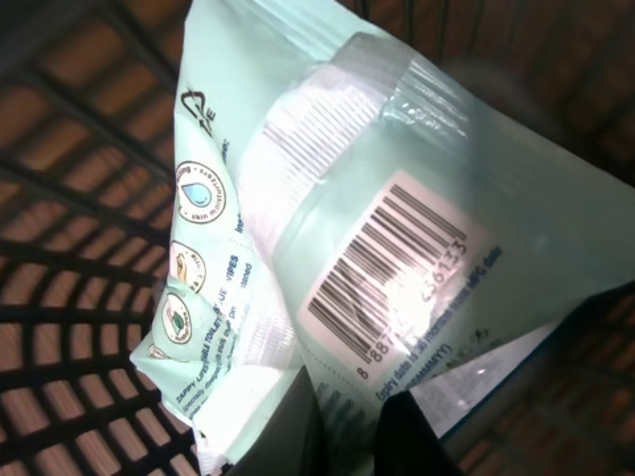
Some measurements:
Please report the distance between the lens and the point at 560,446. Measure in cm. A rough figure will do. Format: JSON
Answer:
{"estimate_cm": 21}
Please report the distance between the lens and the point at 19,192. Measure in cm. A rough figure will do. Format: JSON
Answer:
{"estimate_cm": 20}
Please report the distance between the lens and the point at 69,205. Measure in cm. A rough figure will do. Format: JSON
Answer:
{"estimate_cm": 22}
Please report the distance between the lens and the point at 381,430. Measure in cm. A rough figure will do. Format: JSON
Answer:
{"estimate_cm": 7}
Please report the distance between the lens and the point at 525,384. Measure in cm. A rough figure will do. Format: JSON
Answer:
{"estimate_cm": 28}
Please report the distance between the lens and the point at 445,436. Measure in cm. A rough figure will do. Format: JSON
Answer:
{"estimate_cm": 29}
